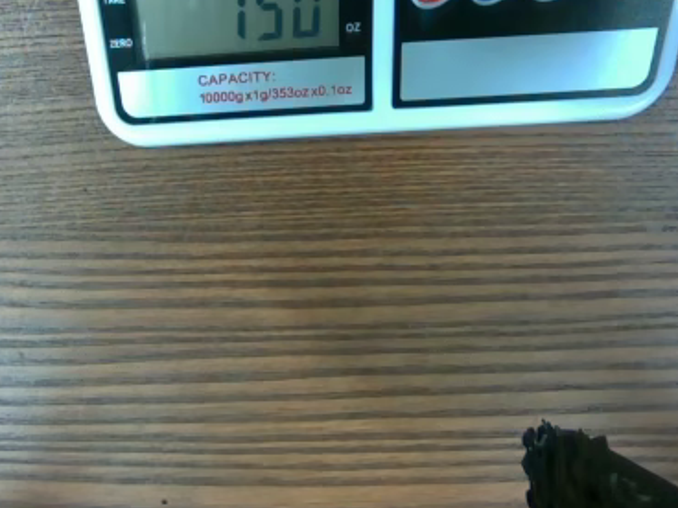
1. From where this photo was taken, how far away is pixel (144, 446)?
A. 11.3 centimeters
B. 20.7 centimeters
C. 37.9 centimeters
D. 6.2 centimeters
B. 20.7 centimeters
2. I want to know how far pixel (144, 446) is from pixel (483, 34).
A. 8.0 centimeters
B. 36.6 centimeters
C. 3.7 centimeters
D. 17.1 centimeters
D. 17.1 centimeters
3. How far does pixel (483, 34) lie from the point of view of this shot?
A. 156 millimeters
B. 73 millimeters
A. 156 millimeters
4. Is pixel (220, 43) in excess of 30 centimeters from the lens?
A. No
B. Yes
A. No
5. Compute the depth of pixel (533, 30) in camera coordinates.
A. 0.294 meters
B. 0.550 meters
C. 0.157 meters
C. 0.157 meters
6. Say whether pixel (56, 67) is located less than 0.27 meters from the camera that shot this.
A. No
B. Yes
B. Yes
